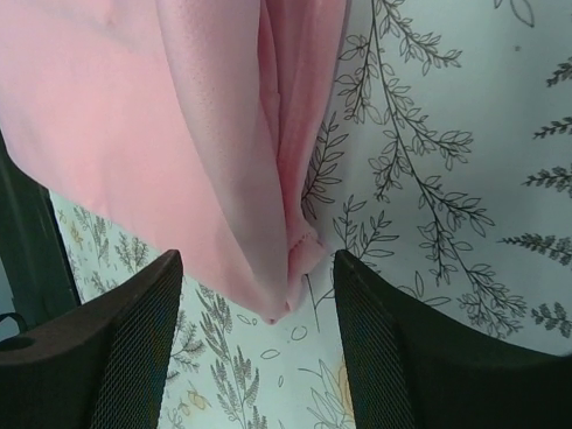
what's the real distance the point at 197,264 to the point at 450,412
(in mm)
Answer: The distance is about 133 millimeters.
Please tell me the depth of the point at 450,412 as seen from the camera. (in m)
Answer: 0.058 meters or so.
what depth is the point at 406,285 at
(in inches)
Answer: Roughly 6.1 inches from the viewpoint.
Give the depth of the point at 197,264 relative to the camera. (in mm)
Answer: Roughly 179 millimeters.
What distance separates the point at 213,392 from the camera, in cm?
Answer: About 24.9 centimeters from the camera.
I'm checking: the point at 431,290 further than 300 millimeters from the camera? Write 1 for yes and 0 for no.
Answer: 0
